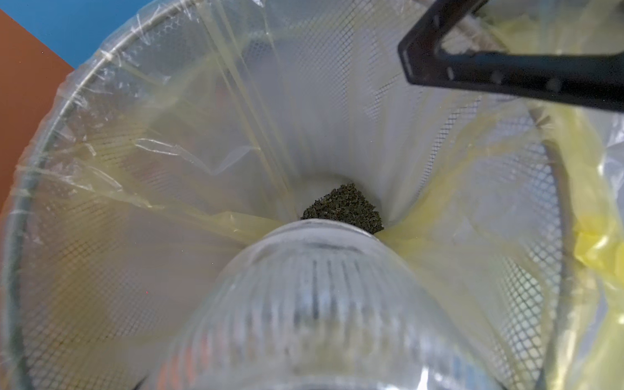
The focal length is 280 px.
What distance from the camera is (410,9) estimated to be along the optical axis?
15.3 centimetres

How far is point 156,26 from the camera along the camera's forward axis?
0.17m

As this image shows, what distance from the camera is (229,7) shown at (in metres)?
0.17

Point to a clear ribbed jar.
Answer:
(318, 339)

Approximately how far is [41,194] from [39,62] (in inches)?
9.51

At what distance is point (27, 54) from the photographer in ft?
0.93

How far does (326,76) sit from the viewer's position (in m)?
0.21

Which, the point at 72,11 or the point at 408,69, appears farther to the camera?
the point at 72,11

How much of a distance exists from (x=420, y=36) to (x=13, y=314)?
19.7 centimetres

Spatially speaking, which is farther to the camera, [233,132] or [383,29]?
[233,132]

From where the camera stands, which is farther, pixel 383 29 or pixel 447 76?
pixel 383 29

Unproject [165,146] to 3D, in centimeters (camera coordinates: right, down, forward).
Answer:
(-10.2, -3.2, 20.0)

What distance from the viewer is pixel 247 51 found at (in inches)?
7.58

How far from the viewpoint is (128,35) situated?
0.16 metres

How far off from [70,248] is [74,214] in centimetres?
1.7

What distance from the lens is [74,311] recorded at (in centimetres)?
14.7

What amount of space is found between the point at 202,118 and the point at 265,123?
51 millimetres

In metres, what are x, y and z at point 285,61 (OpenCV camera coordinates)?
(-0.019, -0.090, 0.202)
